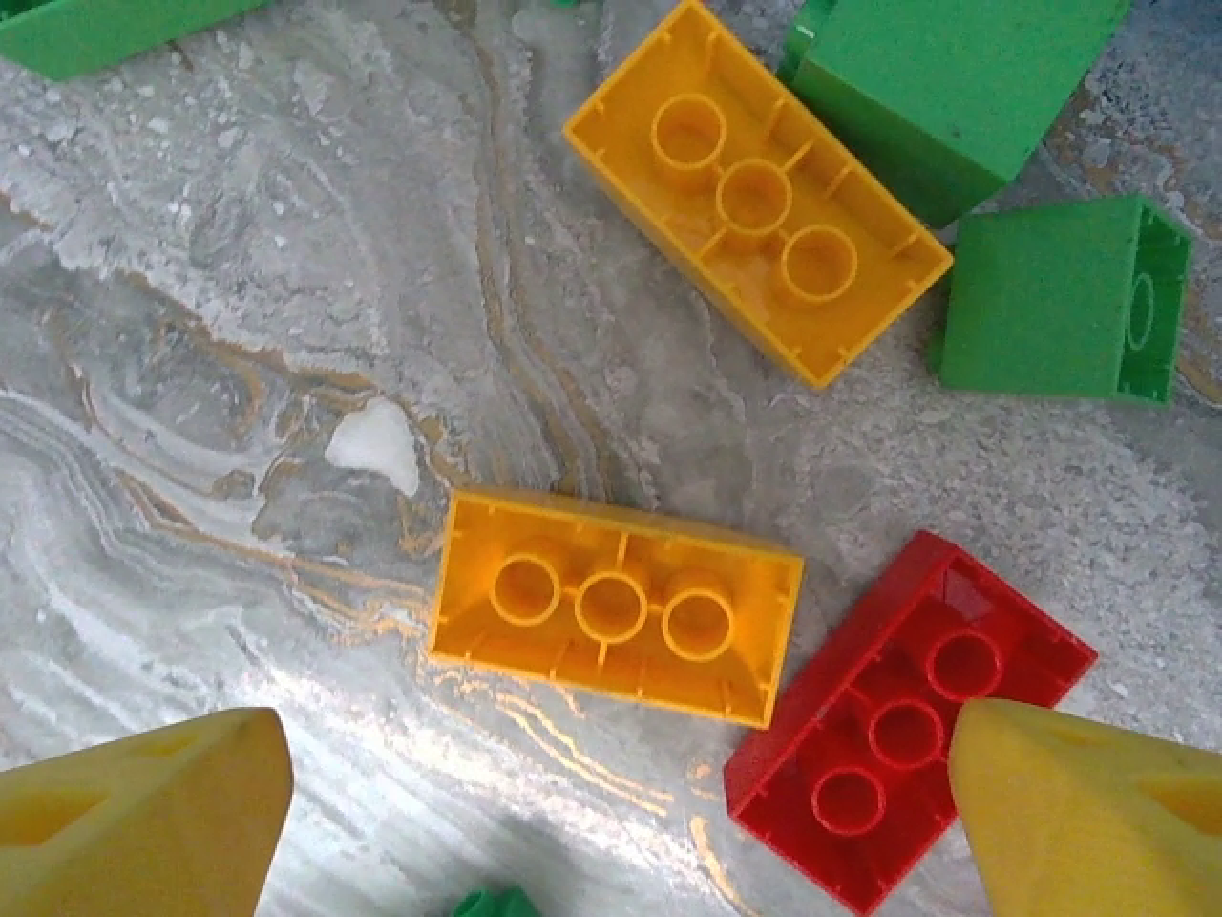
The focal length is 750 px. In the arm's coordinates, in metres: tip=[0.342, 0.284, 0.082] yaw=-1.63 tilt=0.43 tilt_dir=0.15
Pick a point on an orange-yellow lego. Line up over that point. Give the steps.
Orange-yellow lego: at (625, 602)
Going straight down, the gripper lands at: (644, 641)
Gap right in the picture ≈ -0.003 m
Gap up in the picture ≈ 0.008 m
Picture right, in the arm's axes = (cos(yaw), sin(yaw)) = (cos(-1.63), sin(-1.63)) = (-0.059, -0.998)
Picture up, in the arm's axes = (-sin(yaw), cos(yaw)) = (0.998, -0.059)
Move = gap right × picture right + gap up × picture up = -0.003 × (-0.059, -0.998) + 0.008 × (0.998, -0.059) = (0.008, 0.003) m
New position = tip + move = (0.342, 0.284) + (0.008, 0.003) = (0.350, 0.287) m
Distance to move = √(0.008² + 0.003²) = 0.009 m
Lined up to begin with (within 0.02 m)? 0.009 < 0.02, so yes
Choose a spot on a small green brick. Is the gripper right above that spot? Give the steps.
Small green brick: at (1066, 291)
Going straight down, the gripper lands at: (644, 641)
Gap right in the picture ≈ 0.070 m
Gap up in the picture ≈ 0.061 m
Picture right, in the arm's axes = (cos(yaw), sin(yaw)) = (cos(-1.63), sin(-1.63)) = (-0.059, -0.998)
Picture up, in the arm's axes = (-sin(yaw), cos(yaw)) = (0.998, -0.059)
Move = gap right × picture right + gap up × picture up = 0.070 × (-0.059, -0.998) + 0.061 × (0.998, -0.059) = (0.057, -0.073) m
New position = tip + move = (0.342, 0.284) + (0.057, -0.073) = (0.399, 0.211) m
Distance to move = √(0.057² + (-0.073)²) = 0.093 m
Lined up (within 0.02 m)? 0.093 ≥ 0.02, so no
